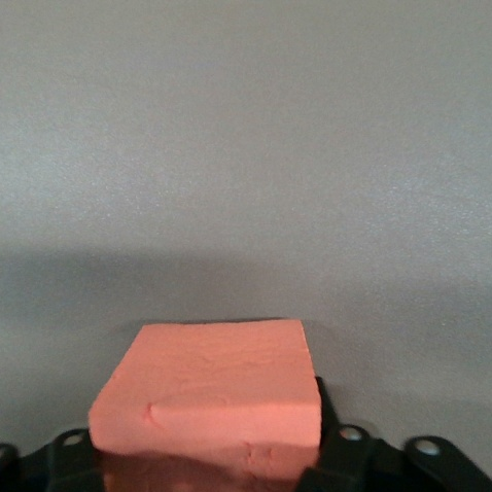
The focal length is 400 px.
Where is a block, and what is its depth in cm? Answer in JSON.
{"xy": [207, 407], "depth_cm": 10.5}
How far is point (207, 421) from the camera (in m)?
0.10
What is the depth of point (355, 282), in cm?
16.4
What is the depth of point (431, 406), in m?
0.16
